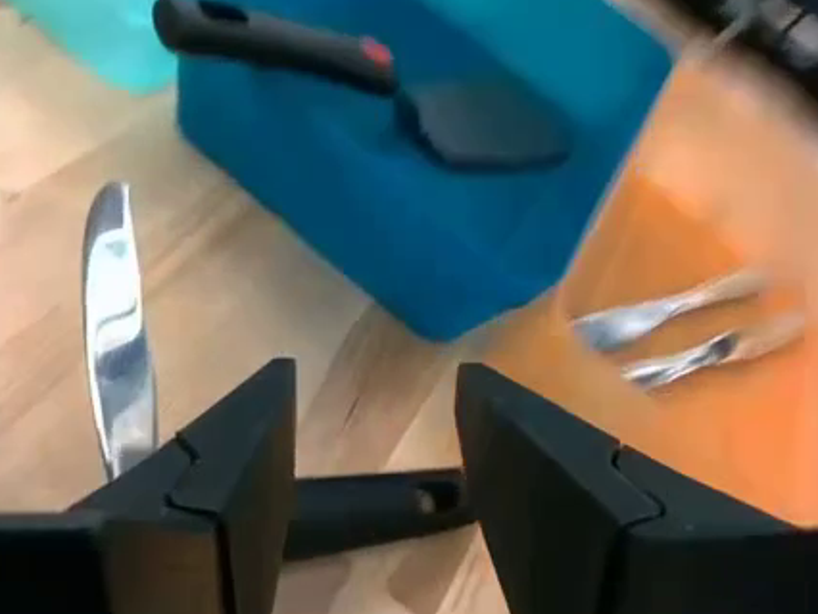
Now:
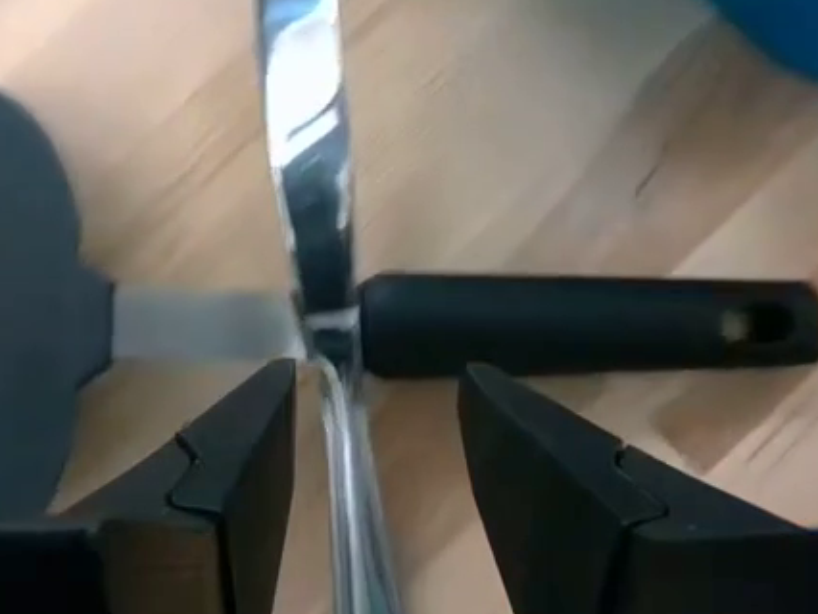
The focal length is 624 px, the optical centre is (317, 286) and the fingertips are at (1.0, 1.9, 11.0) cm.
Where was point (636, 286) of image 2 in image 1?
[362, 479]
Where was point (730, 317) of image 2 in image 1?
[423, 494]
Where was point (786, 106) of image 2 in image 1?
[425, 358]
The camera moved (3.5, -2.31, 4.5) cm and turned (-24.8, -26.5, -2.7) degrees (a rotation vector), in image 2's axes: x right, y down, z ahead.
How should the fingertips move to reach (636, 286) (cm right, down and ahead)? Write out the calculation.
Same point in image 1: (362, 479)
Lens distortion: small
With the camera's turn undone = (362, 479) rotated by (24.8, 26.5, 2.7) degrees = (678, 215)
Parallax in y = 215 − 286 = -71 px
Pixels from centre = 215 − 286 = -71 px
Depth = (focal length × move down − pixels from centre × move ahead) ÷ parallax = (624 × (-2.31) − (-71) × 4.5) ÷ (-71) = (-1441.44 − (-319.5)) ÷ (-71) = -1121.94 ÷ (-71) = 15.8 cm
Right of the camera = (x − centre x) × depth ÷ focal length = (636 − 317) × 15.8 ÷ 624 = 8.1 cm
Down from the camera = (y − centre y) × depth ÷ focal length = (286 − 286) × 15.8 ÷ 624 = 0.0 cm
Offset = (right, down, depth) − fingertips = (8.1, 0.0, 15.8) − (1.0, 1.9, 11.0) = (7.1, -1.9, 4.8) cm
Between the fingers? no
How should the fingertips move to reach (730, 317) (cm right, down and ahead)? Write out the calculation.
Same point in image 1: (423, 494)
Lens distortion: small
With the camera's turn undone = (423, 494) rotated by (24.8, 26.5, 2.7) degrees = (754, 238)
Parallax in y = 238 − 317 = -79 px
Pixels from centre = 238 − 286 = -48 px
Depth = (focal length × move down − pixels from centre × move ahead) ÷ parallax = (624 × (-2.31) − (-48) × 4.5) ÷ (-79) = (-1441.44 − (-216)) ÷ (-79) = -1225.44 ÷ (-79) = 15.5 cm
Right of the camera = (x − centre x) × depth ÷ focal length = (730 − 317) × 15.5 ÷ 624 = 10.3 cm
Down from the camera = (y − centre y) × depth ÷ focal length = (317 − 286) × 15.5 ÷ 624 = 0.8 cm
Offset = (right, down, depth) − fingertips = (10.3, 0.8, 15.5) − (1.0, 1.9, 11.0) = (9.3, -1.1, 4.5) cm
Between the fingers? no
